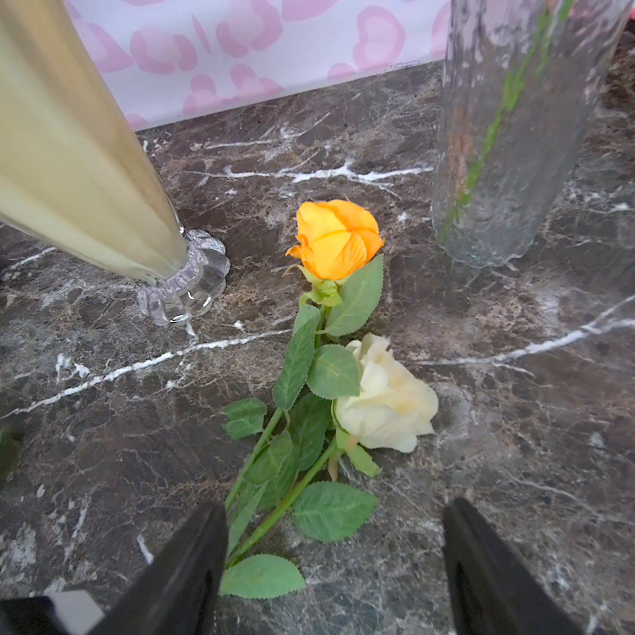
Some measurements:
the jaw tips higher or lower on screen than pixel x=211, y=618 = higher
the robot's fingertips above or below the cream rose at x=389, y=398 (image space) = below
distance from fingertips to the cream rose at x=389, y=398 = 0.12 m
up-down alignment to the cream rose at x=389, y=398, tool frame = down 0.04 m
